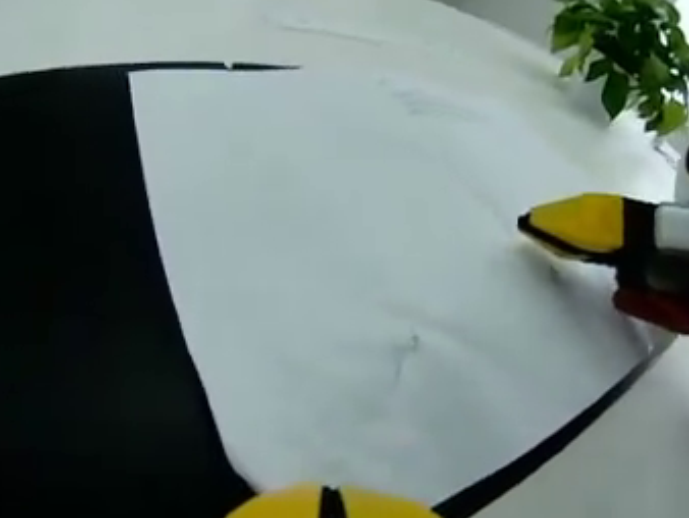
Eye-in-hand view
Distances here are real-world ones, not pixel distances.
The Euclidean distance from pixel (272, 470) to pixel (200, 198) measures 12.2 cm.
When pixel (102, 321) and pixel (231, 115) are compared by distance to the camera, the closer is pixel (102, 321).
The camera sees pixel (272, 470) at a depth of 11.6 cm.
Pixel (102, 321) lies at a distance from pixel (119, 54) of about 23.9 cm.
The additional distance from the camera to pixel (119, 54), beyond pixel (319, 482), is 14.8 cm.
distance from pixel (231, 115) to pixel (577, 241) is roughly 20.4 cm
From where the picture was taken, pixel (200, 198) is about 18.5 cm away.
